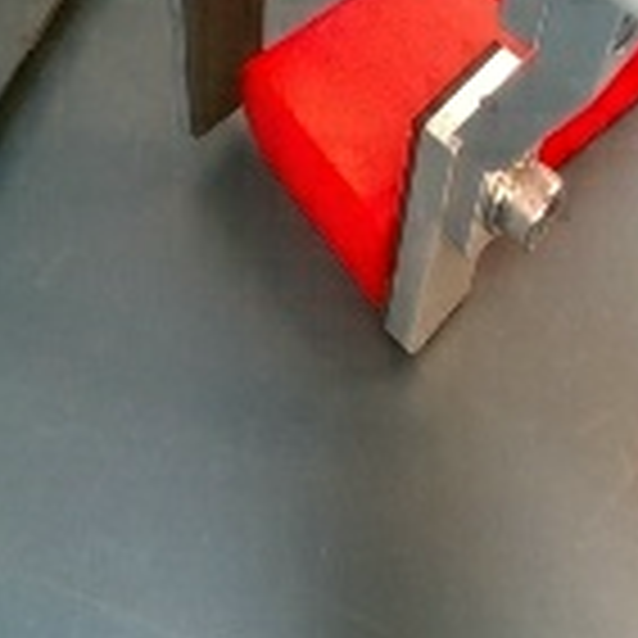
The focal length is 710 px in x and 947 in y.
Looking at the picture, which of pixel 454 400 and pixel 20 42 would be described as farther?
pixel 20 42

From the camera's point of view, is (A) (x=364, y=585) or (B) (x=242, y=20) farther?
(B) (x=242, y=20)

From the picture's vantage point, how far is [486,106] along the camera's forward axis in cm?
11.2

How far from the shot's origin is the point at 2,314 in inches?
5.88

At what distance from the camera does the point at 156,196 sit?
163 mm

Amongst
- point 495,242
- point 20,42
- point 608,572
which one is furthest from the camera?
point 20,42

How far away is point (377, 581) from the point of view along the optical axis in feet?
0.398

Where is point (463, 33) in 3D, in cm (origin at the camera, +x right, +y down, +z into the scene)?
(3.3, -4.9, 16.7)

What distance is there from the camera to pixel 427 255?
126mm

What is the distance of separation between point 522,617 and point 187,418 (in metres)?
0.066

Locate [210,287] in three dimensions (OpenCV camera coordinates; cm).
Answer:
(-2.3, -0.5, 15.0)

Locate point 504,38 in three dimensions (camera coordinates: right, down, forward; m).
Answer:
(0.042, -0.048, 0.166)

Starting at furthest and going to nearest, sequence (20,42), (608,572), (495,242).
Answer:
(20,42), (495,242), (608,572)

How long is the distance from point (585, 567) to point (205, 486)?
0.067 m

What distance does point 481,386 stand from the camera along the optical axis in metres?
0.137

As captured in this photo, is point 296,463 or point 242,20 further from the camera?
point 242,20

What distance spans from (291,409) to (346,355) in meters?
0.014

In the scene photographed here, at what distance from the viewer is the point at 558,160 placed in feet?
0.525

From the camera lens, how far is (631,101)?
169mm

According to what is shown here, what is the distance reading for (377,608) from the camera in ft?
0.391

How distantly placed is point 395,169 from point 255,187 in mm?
34

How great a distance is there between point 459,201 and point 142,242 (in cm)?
7.3
